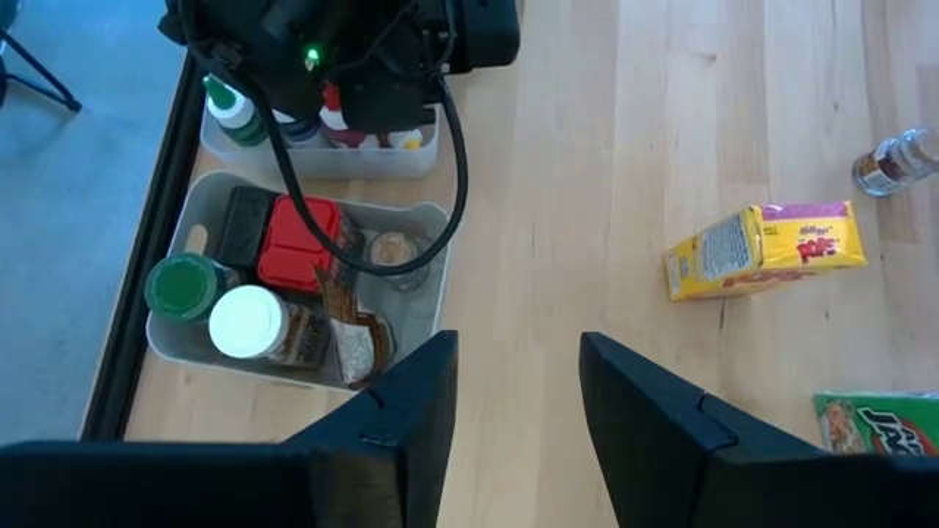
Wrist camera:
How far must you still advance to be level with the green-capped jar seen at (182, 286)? 6.9 in or so.
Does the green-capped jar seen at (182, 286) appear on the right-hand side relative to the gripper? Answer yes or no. no
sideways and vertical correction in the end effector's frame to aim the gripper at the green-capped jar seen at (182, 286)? Move 7.5 in left and 2.2 in down.
